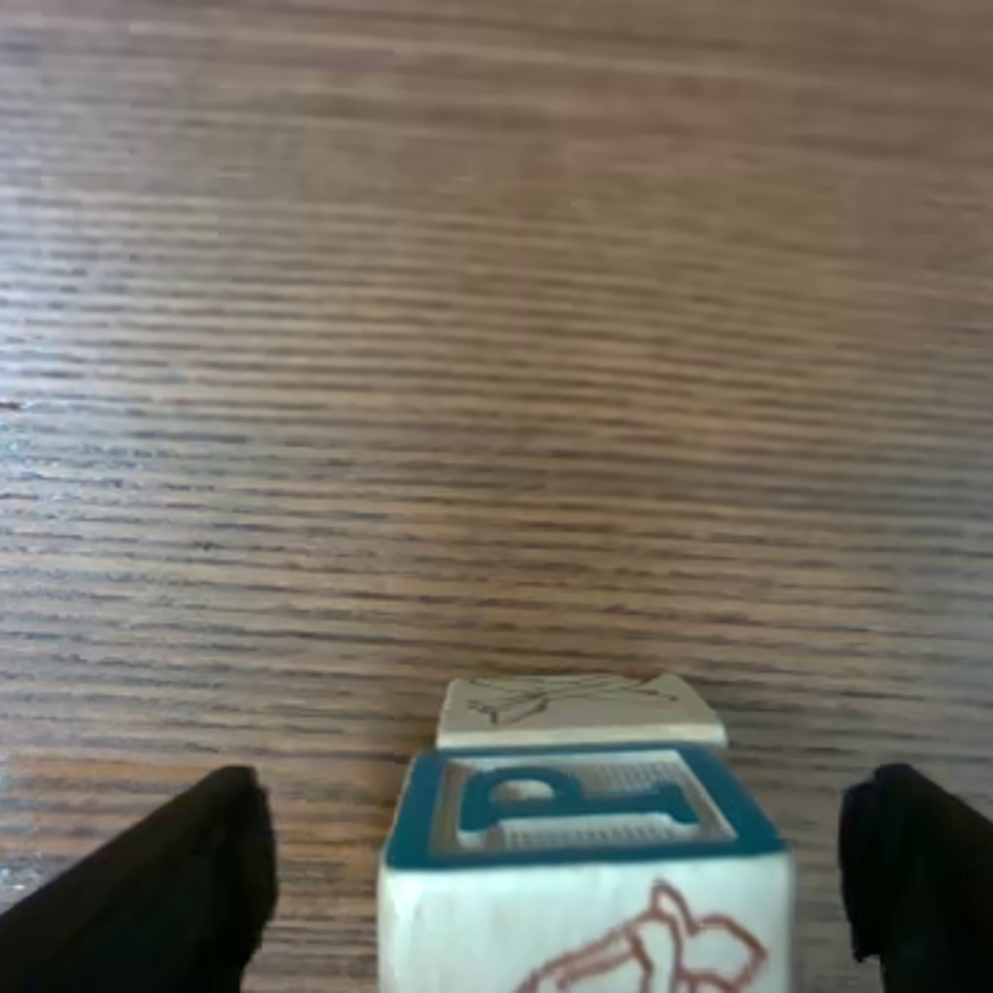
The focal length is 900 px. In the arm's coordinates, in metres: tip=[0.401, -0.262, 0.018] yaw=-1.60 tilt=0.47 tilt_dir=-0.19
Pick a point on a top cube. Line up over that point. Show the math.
Top cube: pixel (599, 707)
Going straight down, the gripper lands at: (564, 814)
Offset right in the image ≈ 0.005 m
Offset up in the image ≈ 0.010 m
Image right, in the arm's axes = (cos(yaw), sin(yaw)) = (cos(-1.60), sin(-1.60)) = (-0.029, -1.000)
Image up, in the arm's axes = (-sin(yaw), cos(yaw)) = (1.000, -0.029)
Move = offset right × image right + offset up × image up = 0.005 × (-0.029, -1.000) + 0.010 × (1.000, -0.029) = (0.010, -0.005) m
Goal = tip + move = (0.401, -0.262) + (0.010, -0.005) = (0.411, -0.267) m
Length of the move = √(0.010² + (-0.005)²) = 0.011 m
Lined up before the move (within 0.02 m)? 0.011 < 0.02, so yes
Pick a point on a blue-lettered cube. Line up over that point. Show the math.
Blue-lettered cube: pixel (586, 864)
Going straight down, the gripper lands at: (564, 814)
Offset right in the image ≈ -0.001 m
Offset up in the image ≈ 0.008 m (measured in the arm's xy plane; from this camera angle, the point appears below the landing spot)
Image right, in the arm's axes = (cos(yaw), sin(yaw)) = (cos(-1.60), sin(-1.60)) = (-0.029, -1.000)
Image up, in the arm's axes = (-sin(yaw), cos(yaw)) = (1.000, -0.029)
Move = offset right × image right + offset up × image up = -0.001 × (-0.029, -1.000) + 0.008 × (1.000, -0.029) = (0.008, 0.001) m
Goal = tip + move = (0.401, -0.262) + (0.008, 0.001) = (0.409, -0.261) m
Length of the move = √(0.008² + 0.001²) = 0.008 m
Lined up before the move (within 0.02 m)? 0.008 < 0.02, so yes
